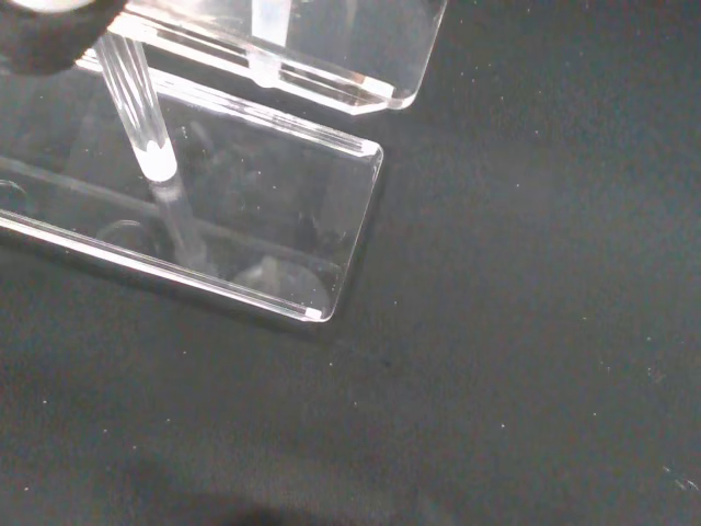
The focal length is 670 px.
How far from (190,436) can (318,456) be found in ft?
0.183

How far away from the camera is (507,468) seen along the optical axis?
30.0 centimetres

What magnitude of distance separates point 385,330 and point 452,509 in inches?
3.27

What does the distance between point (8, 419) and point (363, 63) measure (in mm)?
228

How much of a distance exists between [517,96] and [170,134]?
182 millimetres

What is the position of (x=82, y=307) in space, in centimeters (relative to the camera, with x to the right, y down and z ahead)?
(-12.1, 1.9, 30.0)

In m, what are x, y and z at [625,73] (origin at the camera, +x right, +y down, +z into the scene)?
(0.150, -0.105, 0.373)

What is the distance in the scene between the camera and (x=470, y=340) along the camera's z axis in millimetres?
316

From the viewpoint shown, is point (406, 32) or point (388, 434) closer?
point (406, 32)

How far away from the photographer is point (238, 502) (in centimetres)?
28.3

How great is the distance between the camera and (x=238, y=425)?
0.958ft

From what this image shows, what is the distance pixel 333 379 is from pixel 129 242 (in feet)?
0.371

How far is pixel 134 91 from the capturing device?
0.251 meters

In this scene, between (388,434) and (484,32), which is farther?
(484,32)

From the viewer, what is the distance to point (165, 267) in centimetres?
30.9

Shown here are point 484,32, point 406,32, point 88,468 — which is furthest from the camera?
point 484,32

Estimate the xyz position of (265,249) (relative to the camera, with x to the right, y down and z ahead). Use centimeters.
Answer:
(-4.2, -0.7, 31.6)

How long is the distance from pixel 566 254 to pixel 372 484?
0.483ft

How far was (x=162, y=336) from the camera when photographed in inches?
11.81

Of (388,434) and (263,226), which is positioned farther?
(263,226)

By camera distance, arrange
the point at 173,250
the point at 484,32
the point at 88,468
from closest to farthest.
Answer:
1. the point at 88,468
2. the point at 173,250
3. the point at 484,32

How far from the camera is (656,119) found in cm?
36.6

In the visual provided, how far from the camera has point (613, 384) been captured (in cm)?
31.7
